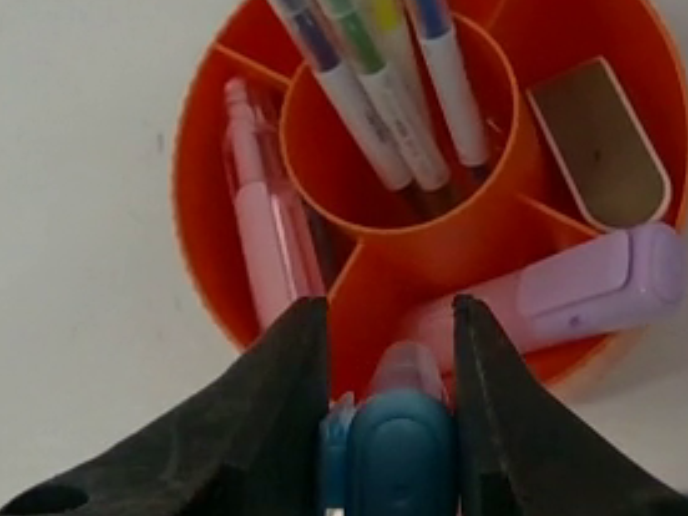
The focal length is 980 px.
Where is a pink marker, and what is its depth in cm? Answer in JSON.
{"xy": [619, 280], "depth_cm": 22.5}
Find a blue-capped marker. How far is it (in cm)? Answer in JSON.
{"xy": [392, 479], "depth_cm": 11.7}
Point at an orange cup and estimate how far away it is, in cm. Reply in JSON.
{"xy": [542, 3], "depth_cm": 29.3}
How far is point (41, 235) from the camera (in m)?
0.40
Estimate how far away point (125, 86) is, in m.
0.41
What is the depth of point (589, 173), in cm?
28.8
